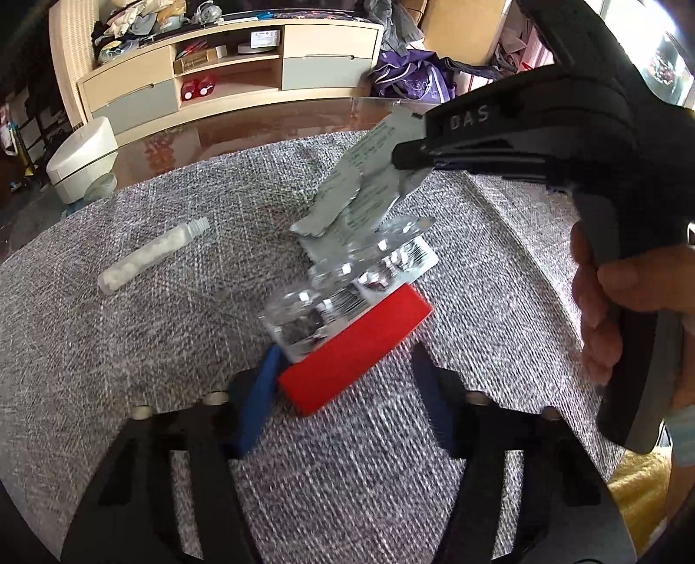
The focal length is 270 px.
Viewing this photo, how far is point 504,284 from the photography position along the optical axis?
0.167m

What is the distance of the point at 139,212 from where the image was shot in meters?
0.157

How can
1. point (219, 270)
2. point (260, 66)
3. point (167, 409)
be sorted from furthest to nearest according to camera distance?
point (260, 66) > point (219, 270) > point (167, 409)

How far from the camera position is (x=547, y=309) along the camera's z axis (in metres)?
0.160

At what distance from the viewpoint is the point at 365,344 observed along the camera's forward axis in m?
0.115

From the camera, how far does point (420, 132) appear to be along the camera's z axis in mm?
153

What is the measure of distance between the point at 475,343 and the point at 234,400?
0.422 feet

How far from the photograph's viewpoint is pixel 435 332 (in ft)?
0.463

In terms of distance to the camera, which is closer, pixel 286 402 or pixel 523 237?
pixel 286 402

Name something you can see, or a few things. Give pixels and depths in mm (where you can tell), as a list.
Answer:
- red block [356,351]: 114 mm
- grey woven cloth [130,346]: 108 mm
- clear empty blister pack [347,286]

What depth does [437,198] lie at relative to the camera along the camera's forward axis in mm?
204

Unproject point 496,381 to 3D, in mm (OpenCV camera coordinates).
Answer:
(86, 59, 129)

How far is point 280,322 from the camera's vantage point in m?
0.126

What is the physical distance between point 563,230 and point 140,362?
1.254ft

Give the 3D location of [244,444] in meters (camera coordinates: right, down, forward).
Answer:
(-0.031, 0.049, 0.064)

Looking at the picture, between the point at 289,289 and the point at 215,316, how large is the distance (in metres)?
0.043

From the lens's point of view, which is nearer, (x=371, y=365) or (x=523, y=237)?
(x=371, y=365)

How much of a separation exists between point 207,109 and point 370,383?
1.366 m
